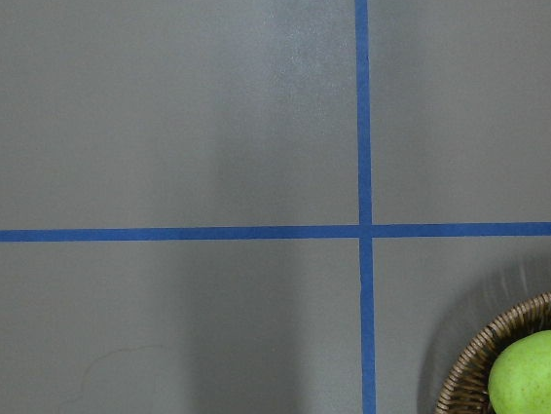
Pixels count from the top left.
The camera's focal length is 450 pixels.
- Distance of the green fruit seen at column 540, row 383 from the lens? Roughly is fine.
- ~268 mm
- How far from the camera would you say pixel column 212, row 74 is? Roughly is fine.
- ~376 mm
- depth from camera for pixel column 63, row 153
Roughly is fine.
- ~384 mm
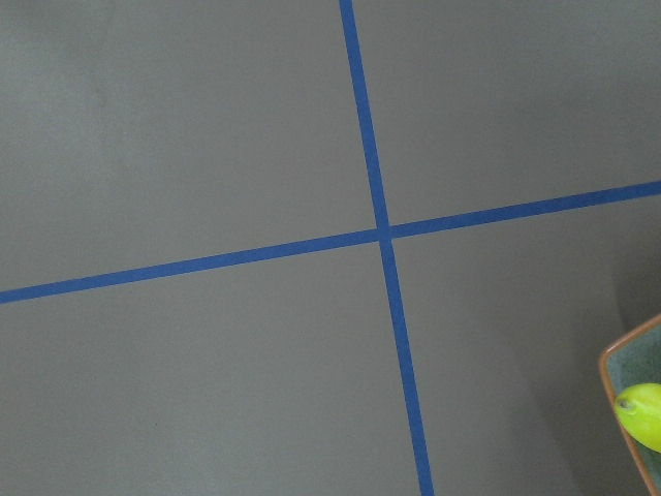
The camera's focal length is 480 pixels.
- Distance of the plate seen at column 629, row 361 from the lens? Roughly is fine.
- ~295 mm
- How far from the camera would you say pixel column 389, row 22 is? Roughly is fine.
- ~379 mm
- depth from camera for pixel column 35, row 280
Roughly is fine.
- ~409 mm
